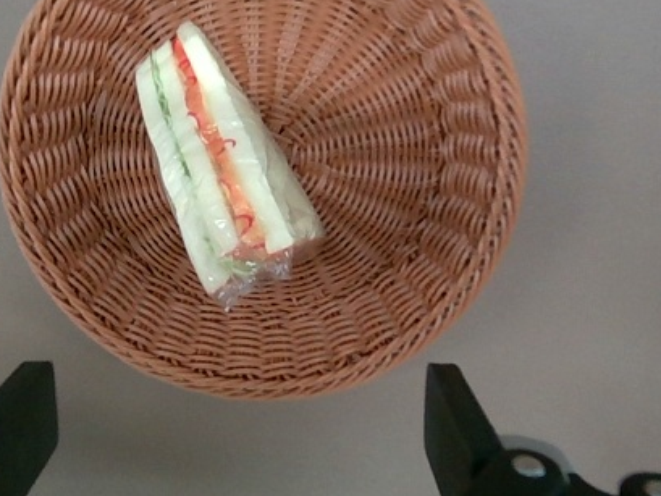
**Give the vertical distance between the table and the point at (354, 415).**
0.000 meters

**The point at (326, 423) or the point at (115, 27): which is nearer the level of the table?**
the point at (326, 423)

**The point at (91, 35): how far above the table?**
0.029 meters

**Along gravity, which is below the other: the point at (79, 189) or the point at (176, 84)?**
the point at (79, 189)

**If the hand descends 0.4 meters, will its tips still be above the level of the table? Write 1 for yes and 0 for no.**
0

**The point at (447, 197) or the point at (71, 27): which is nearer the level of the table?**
the point at (447, 197)

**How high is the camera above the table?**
0.391 meters

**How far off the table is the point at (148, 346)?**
0.050 meters

